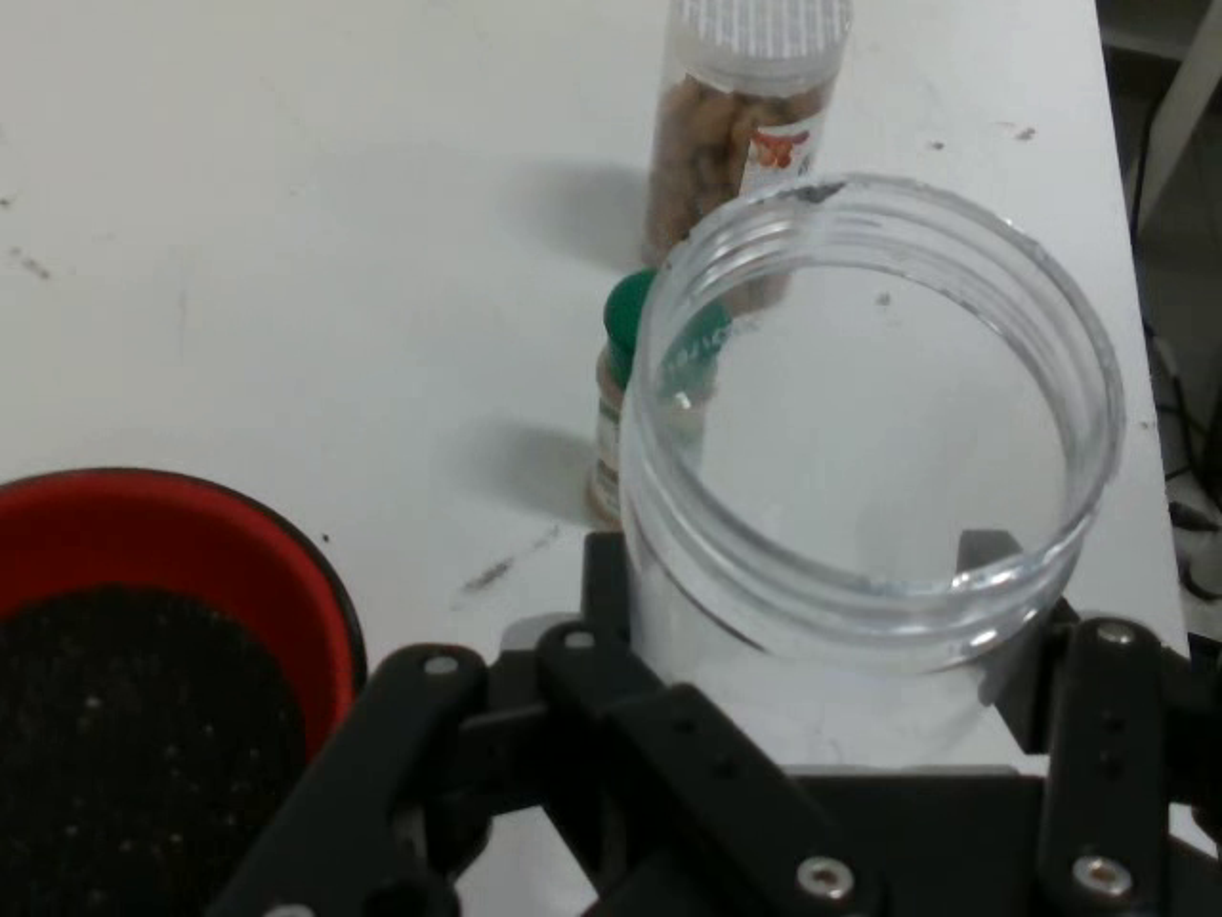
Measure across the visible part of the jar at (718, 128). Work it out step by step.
Actual span ≈ 6.1 cm
Endpoints: (655, 120), (818, 141)
Span in pixels = √((818 - 655)² + (141 - 120)²) = 164 px
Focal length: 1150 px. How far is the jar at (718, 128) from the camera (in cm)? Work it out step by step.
Distance = focal length · actual span / span in pixels = 1150 · 6.1 / 164 = 42.8 cm
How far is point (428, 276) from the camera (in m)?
0.48
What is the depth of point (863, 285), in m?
0.18
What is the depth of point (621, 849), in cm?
12.1
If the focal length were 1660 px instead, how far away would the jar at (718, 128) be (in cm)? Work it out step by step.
Distance = focal length · actual span / span in pixels = 1660 · 6.1 / 164 = 61.7 cm
